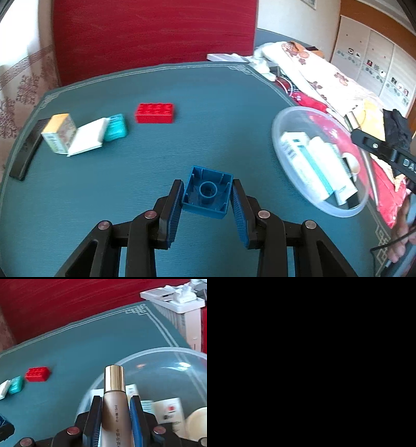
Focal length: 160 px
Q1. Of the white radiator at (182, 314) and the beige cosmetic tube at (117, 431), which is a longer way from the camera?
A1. The white radiator

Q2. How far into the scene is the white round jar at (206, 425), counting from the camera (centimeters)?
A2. 13.7 cm

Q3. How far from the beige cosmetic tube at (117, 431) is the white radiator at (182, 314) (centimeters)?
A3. 82.8 cm

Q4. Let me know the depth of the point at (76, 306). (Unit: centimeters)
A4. 118.1 cm

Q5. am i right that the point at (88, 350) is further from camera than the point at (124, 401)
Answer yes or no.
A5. Yes

